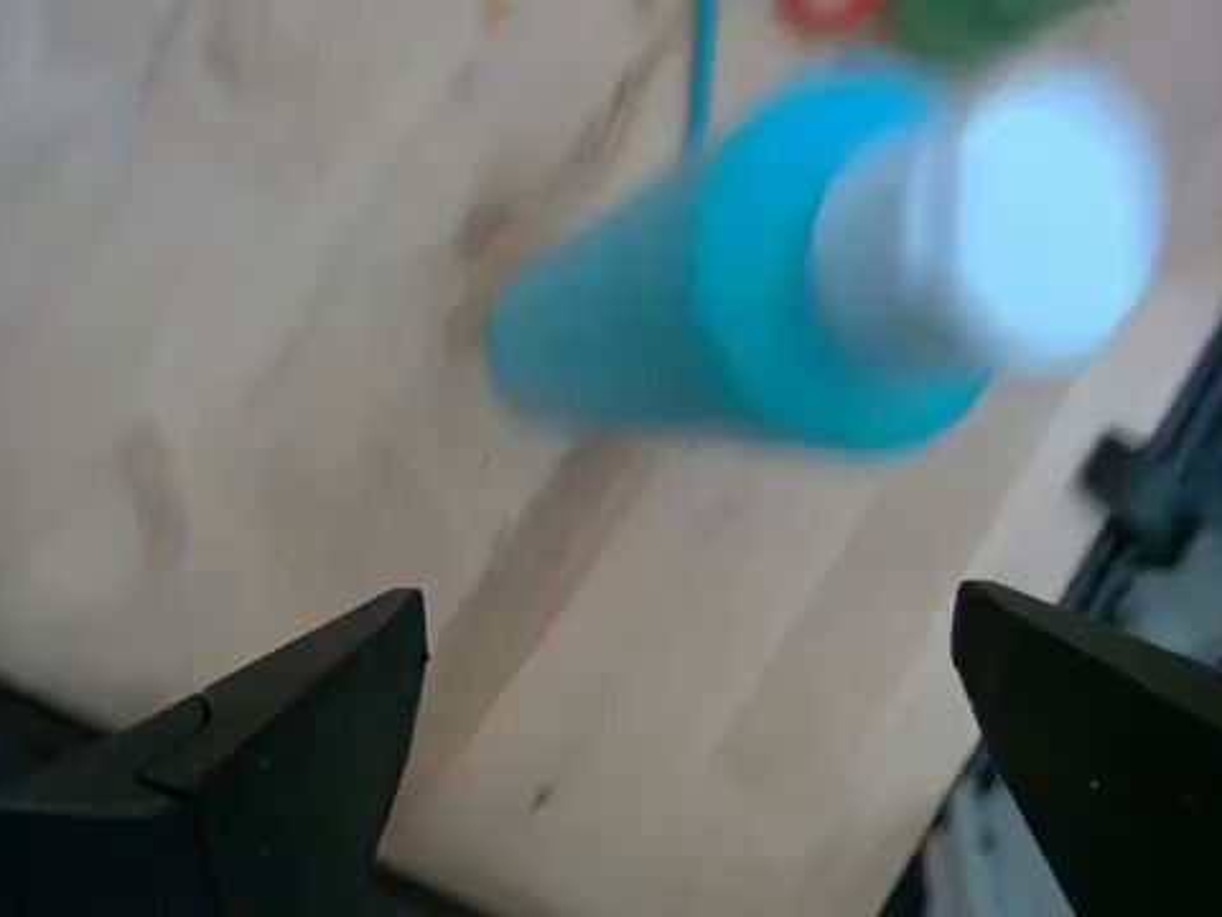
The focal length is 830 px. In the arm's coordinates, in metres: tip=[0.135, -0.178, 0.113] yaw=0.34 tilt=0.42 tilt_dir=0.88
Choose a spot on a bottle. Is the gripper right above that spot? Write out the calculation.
Bottle: at (805, 281)
Going straight down, the gripper lands at: (476, 473)
Offset right in the image ≈ 0.013 m
Offset up in the image ≈ 0.043 m
Image right, in the arm's axes = (cos(yaw), sin(yaw)) = (cos(0.34), sin(0.34)) = (0.943, 0.333)
Image up, in the arm's axes = (-sin(yaw), cos(yaw)) = (-0.333, 0.943)
Move = offset right × image right + offset up × image up = 0.013 × (0.943, 0.333) + 0.043 × (-0.333, 0.943) = (-0.002, 0.045) m
Goal = tip + move = (0.135, -0.178) + (-0.002, 0.045) = (0.133, -0.133) m
Length of the move = √((-0.002)² + 0.045²) = 0.045 m
Lined up (within 0.02 m)? 0.045 ≥ 0.02, so no
